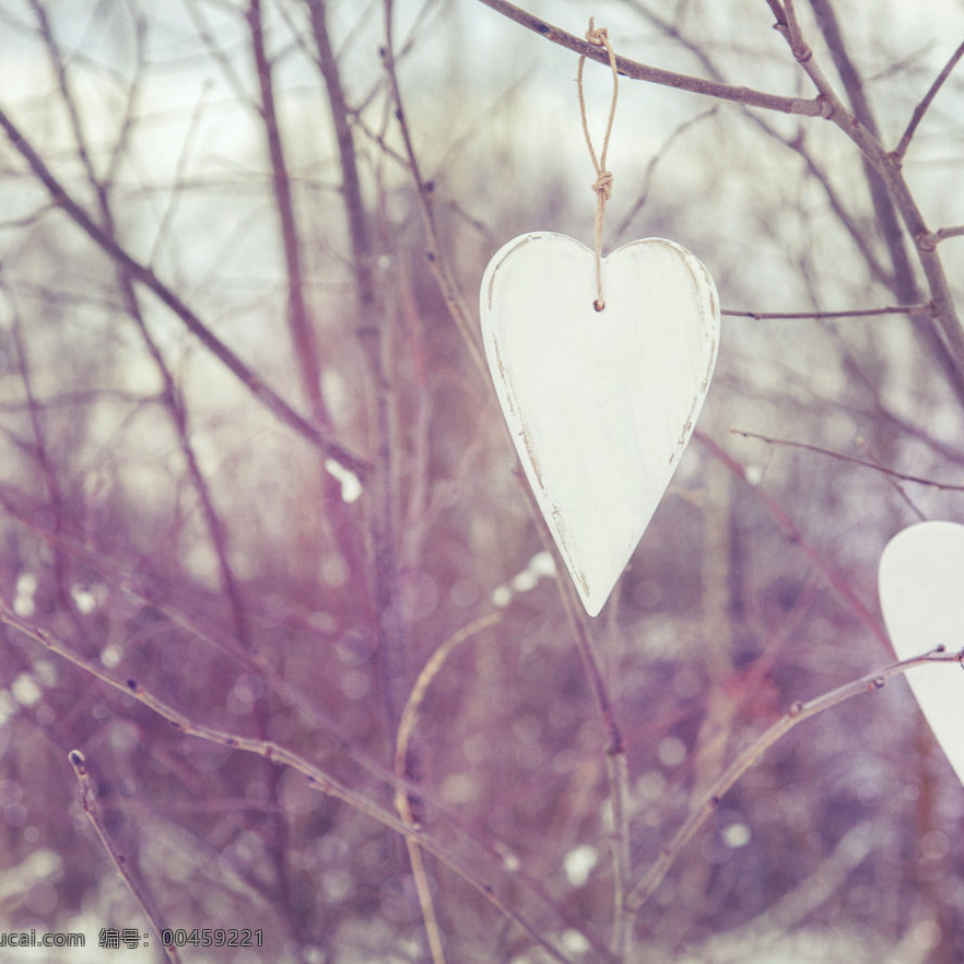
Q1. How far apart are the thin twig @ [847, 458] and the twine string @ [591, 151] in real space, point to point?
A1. My estimate is 113 mm.

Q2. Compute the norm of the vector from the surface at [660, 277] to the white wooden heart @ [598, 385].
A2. I'd say 34 mm.

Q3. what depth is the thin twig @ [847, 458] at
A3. I'd say 286 mm.

